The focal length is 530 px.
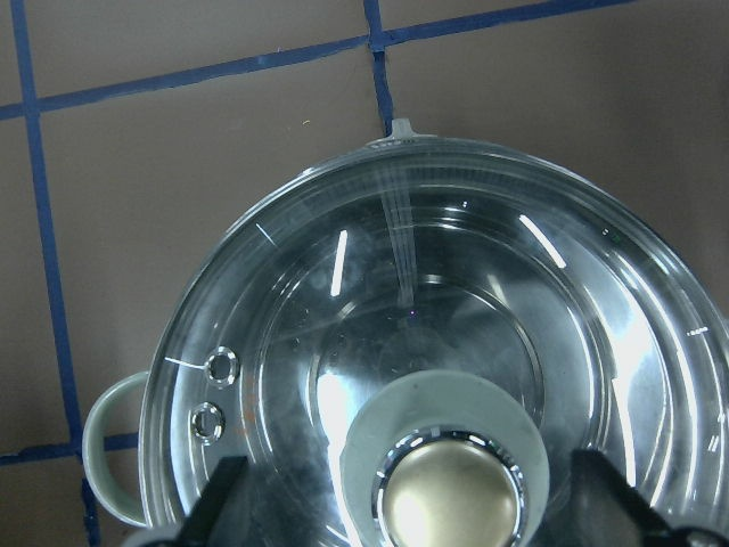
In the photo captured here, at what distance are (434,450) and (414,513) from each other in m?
0.018

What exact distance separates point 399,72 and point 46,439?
347mm

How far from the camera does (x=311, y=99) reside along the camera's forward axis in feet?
1.155

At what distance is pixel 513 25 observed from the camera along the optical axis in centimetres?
34.4

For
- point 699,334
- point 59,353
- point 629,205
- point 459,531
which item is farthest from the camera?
point 59,353

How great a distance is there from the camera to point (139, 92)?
0.361 m

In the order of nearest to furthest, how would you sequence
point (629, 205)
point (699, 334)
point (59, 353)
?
point (699, 334) < point (629, 205) < point (59, 353)

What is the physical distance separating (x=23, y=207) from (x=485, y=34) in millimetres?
337

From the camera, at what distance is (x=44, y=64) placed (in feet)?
1.200

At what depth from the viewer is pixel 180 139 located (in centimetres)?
35.8

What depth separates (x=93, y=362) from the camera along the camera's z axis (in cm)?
36.0

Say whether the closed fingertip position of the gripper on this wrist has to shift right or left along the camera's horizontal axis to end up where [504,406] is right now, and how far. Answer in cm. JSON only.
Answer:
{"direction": "right", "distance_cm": 3.2}

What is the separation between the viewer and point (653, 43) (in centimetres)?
33.8

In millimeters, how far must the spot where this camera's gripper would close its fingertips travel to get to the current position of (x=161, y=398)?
119

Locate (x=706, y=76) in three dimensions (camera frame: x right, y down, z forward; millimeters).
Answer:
(215, -124, 335)

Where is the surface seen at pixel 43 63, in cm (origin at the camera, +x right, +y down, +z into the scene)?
(-22.9, -14.5, 36.6)

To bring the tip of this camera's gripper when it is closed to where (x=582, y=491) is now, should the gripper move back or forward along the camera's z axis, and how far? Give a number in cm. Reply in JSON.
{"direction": "back", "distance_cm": 2.3}

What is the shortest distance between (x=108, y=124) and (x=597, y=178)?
330mm

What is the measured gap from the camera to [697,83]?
33.5cm

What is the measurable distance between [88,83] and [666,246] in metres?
0.369

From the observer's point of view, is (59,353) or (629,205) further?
(59,353)

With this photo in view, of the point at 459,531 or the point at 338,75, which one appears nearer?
the point at 459,531

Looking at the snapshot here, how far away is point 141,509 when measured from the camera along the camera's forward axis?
0.237m

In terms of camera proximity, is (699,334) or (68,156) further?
(68,156)

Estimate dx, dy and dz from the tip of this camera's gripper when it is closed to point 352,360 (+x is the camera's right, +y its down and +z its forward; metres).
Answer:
(-0.021, -0.012, 0.121)

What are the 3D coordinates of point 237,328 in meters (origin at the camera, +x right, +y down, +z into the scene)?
(-0.062, 0.027, 0.245)

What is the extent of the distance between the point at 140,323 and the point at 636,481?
0.307 meters
